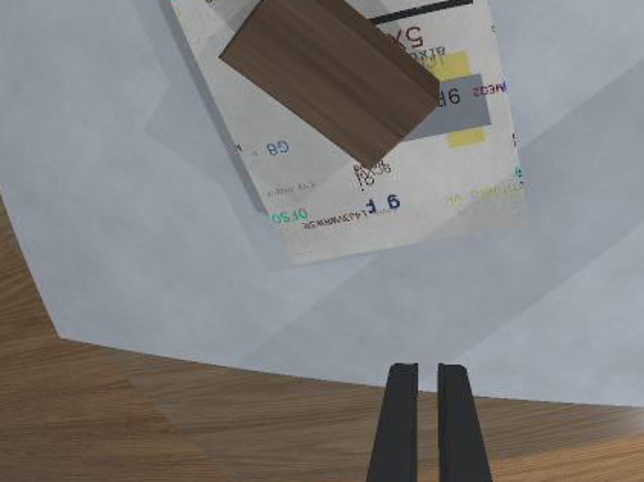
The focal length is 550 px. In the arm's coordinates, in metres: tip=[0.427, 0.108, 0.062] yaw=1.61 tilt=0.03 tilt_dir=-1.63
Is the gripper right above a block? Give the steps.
Block: pixel (331, 67)
Where the gripper would land: (432, 107)
Error right in the image ≈ -0.039 m
Error up in the image ≈ 0.029 m
Image right, in the arm's axes = (cos(yaw), sin(yaw)) = (cos(1.61), sin(1.61)) = (-0.039, 0.999)
Image up, in the arm's axes = (-sin(yaw), cos(yaw)) = (-0.999, -0.039)
Move = error right × image right + error up × image up = -0.039 × (-0.039, 0.999) + 0.029 × (-0.999, -0.039) = (-0.027, -0.040) m
Goal = tip + move = (0.427, 0.108) + (-0.027, -0.040) = (0.400, 0.068) m
Distance to move = √((-0.027)² + (-0.040)²) = 0.048 m
Lined up (within 0.02 m)? 0.048 ≥ 0.02, so no
